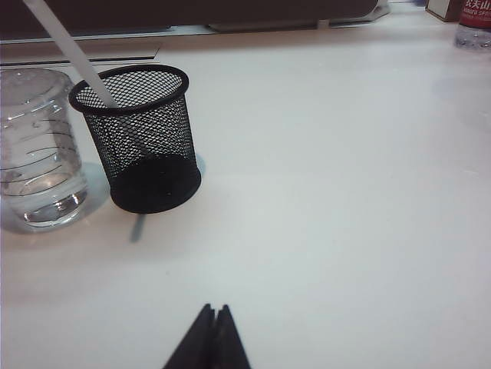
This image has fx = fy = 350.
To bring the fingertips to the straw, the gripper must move 104 mm left, 34 mm up and 162 mm forward.
